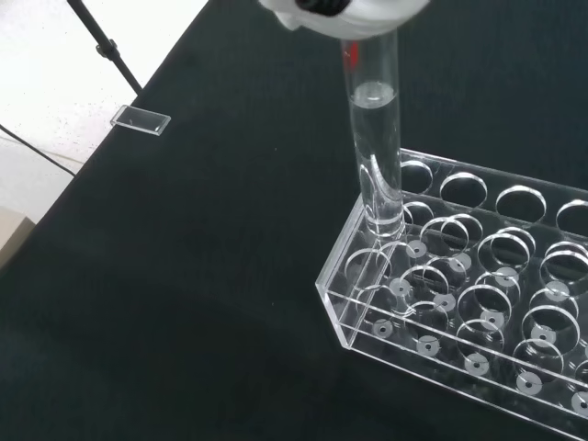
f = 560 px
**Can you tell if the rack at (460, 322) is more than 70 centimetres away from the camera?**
Nope

